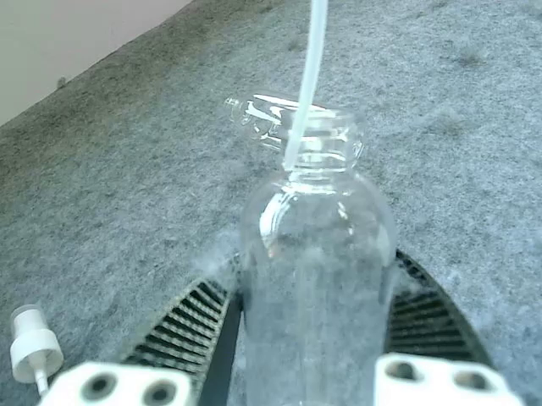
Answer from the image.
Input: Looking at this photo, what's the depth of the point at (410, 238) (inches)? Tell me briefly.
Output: Around 8.4 inches.
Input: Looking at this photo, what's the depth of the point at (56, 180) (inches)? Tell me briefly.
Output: Around 12.5 inches.
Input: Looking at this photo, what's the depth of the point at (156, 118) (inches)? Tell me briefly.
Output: Around 13.7 inches.
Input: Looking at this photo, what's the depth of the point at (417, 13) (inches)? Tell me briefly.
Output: Around 14.8 inches.
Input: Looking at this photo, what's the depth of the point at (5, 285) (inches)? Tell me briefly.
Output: Around 10.0 inches.
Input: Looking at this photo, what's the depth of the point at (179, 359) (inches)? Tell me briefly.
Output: Around 3.5 inches.
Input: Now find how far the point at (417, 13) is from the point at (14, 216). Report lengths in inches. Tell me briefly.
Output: 15.9 inches
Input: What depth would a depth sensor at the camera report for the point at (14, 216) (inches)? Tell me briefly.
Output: The point at (14, 216) sits about 11.8 inches away.
